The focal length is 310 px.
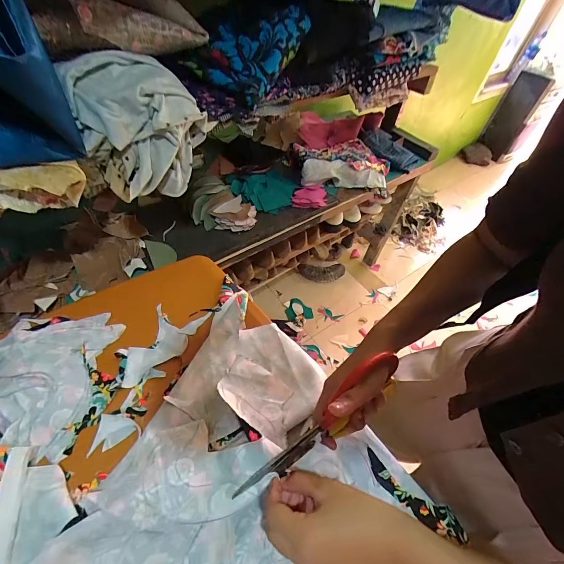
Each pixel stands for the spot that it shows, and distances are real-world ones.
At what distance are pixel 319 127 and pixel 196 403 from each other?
98.6cm

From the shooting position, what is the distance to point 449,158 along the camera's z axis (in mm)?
2098

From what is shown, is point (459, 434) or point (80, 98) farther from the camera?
point (80, 98)

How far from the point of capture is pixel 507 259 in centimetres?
34.2

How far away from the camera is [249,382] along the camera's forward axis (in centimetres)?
41.6

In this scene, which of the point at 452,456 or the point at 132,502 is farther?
the point at 452,456

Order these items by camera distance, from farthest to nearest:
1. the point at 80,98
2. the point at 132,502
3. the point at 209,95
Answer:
1. the point at 209,95
2. the point at 80,98
3. the point at 132,502

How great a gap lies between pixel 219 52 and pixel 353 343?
3.470ft

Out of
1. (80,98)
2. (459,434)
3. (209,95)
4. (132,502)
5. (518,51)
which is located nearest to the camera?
(132,502)

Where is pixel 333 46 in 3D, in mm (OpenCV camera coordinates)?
(109, -494, 647)

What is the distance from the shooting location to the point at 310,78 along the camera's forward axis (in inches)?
24.93

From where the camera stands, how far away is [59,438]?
1.183 ft

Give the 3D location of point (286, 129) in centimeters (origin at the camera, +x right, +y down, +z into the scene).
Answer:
(1.6, -50.0, 101.2)

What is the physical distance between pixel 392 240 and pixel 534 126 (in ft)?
4.70

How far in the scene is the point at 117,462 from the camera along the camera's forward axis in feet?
1.16

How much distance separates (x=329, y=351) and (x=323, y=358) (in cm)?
4.4

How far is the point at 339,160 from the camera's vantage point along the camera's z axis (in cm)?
85.0

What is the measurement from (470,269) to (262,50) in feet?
1.68

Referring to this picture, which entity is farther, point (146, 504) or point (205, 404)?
point (205, 404)

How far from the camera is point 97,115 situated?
1.382 feet

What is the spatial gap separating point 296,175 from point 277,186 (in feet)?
0.28

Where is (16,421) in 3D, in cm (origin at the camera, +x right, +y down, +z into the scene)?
(-30.7, 16.2, 35.7)

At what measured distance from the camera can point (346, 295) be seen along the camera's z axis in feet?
4.65
